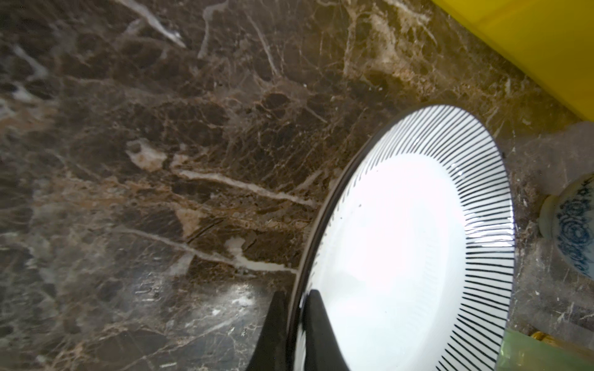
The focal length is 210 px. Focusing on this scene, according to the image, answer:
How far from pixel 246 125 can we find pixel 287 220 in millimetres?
59

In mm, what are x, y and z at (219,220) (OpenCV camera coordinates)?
(-43, 19, 118)

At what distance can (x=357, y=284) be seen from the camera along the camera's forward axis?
5.42 inches

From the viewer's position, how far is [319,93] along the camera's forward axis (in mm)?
133

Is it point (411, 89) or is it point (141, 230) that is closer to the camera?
point (141, 230)

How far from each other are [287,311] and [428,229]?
0.127m

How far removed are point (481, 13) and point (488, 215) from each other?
0.468 feet

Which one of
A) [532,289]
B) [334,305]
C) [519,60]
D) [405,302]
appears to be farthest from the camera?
[532,289]

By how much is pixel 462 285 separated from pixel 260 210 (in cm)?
17.6

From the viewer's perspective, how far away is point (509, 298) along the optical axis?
15.9 cm

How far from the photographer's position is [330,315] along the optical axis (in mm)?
127

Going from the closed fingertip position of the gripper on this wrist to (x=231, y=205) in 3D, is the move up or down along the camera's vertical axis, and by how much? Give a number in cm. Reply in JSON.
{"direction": "up", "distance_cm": 4.0}

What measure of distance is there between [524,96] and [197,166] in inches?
12.20

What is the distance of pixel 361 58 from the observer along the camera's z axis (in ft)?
0.465

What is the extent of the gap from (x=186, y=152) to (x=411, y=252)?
0.162 meters

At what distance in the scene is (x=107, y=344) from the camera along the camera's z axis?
0.104 meters

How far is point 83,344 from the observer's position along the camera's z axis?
10.1cm

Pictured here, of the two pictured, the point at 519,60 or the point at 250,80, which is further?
the point at 519,60

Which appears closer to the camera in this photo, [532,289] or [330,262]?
[330,262]

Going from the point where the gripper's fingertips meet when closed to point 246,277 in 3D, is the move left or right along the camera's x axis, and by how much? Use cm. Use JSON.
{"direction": "left", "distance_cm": 2.9}

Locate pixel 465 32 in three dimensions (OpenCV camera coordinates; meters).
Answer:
(0.143, -0.119, 0.174)

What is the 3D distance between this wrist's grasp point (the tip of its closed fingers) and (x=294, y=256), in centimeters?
4.2

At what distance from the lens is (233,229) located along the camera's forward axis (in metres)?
0.121

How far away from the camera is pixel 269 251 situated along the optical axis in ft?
0.425

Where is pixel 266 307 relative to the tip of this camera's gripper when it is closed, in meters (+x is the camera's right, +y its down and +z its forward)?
(-0.017, 0.022, 0.038)

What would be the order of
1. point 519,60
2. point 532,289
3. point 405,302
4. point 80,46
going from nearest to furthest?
point 80,46
point 405,302
point 519,60
point 532,289

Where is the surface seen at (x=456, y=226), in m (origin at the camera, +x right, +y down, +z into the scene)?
(0.127, 0.030, 0.165)
